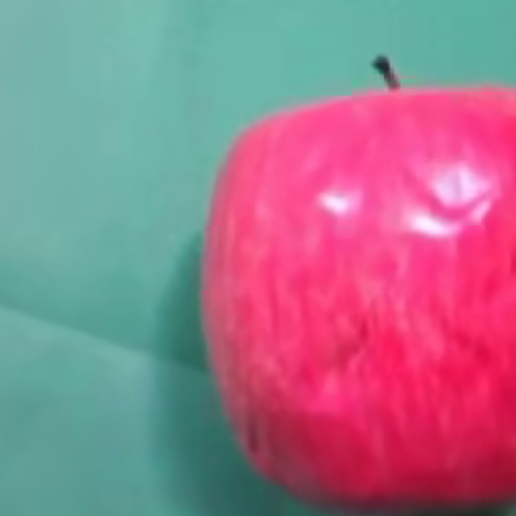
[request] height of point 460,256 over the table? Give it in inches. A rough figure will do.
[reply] ~3 inches
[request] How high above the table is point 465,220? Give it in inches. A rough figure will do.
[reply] ~3 inches
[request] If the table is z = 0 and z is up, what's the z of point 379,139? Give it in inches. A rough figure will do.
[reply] ~3 inches
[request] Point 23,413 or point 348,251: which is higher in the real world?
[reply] point 348,251
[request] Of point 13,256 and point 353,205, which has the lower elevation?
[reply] point 13,256
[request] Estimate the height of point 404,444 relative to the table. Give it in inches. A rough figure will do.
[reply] ~3 inches
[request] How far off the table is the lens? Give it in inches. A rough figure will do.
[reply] ~9 inches
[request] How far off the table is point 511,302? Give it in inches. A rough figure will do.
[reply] ~3 inches
